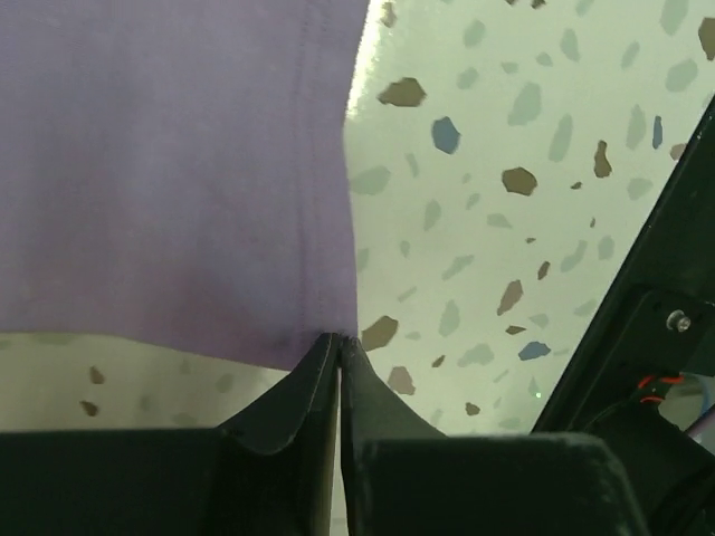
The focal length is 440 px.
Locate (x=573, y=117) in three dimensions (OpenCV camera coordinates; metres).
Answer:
(0.097, -0.071, 0.200)

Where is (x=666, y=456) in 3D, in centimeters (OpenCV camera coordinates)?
(16.2, 9.9, 23.2)

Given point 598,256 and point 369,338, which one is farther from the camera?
point 598,256

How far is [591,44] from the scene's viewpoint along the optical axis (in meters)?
0.188

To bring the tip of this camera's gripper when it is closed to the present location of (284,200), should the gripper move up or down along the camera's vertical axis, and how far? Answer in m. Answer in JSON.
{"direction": "up", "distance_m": 0.052}

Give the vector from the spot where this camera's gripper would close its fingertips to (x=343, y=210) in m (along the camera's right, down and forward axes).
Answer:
(-0.001, -0.050, 0.034)

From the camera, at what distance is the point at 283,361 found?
0.661 feet

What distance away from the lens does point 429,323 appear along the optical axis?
0.220 metres

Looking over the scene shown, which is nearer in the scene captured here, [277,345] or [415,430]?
[415,430]

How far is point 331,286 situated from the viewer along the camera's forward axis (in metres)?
0.193

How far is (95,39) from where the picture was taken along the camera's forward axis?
0.438 ft

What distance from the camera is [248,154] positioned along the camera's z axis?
0.521ft

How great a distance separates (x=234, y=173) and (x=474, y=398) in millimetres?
180

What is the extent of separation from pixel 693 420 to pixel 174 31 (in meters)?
0.396

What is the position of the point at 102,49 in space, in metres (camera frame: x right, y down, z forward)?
(-0.082, -0.069, 0.135)

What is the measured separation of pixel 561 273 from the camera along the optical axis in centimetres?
23.4

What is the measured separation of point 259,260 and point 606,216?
17.9 cm

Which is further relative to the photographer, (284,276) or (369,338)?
(369,338)

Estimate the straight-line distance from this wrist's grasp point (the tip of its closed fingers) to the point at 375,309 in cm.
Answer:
6.1

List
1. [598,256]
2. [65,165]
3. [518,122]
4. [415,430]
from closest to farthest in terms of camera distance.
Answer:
[415,430], [65,165], [518,122], [598,256]

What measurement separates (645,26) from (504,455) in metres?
0.233

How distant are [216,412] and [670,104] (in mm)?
266

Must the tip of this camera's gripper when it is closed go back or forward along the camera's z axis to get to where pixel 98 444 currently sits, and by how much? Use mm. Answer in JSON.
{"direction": "back", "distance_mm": 116}

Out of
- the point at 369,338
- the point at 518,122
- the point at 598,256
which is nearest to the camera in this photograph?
the point at 518,122

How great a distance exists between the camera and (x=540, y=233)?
0.219 metres

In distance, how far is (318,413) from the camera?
8.2 centimetres

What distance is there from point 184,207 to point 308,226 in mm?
47
